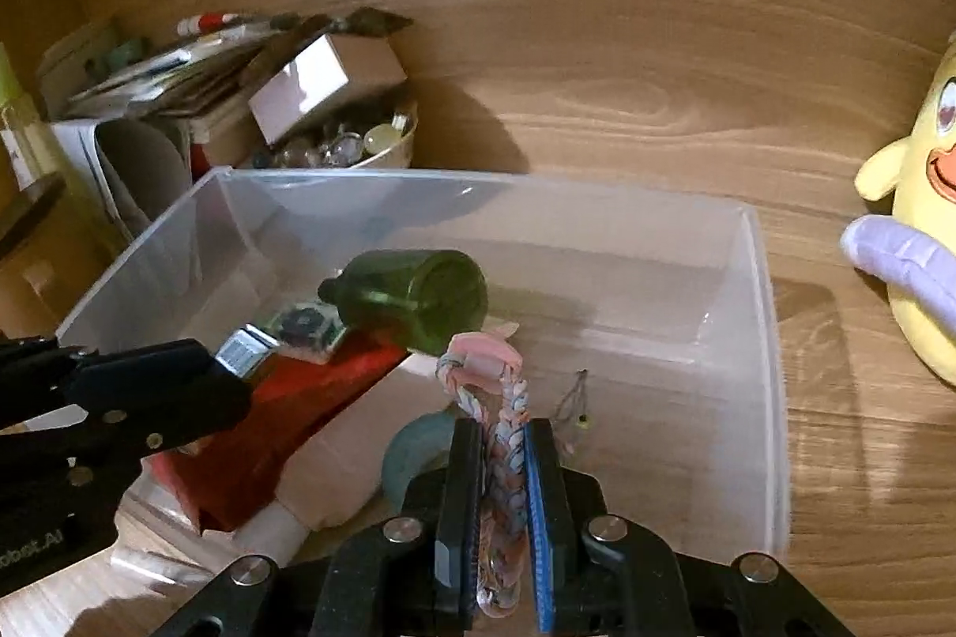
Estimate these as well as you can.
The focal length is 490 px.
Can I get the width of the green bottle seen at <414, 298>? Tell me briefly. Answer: Probably around 0.037 meters.
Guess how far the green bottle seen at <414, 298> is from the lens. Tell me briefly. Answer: Roughly 0.175 meters.
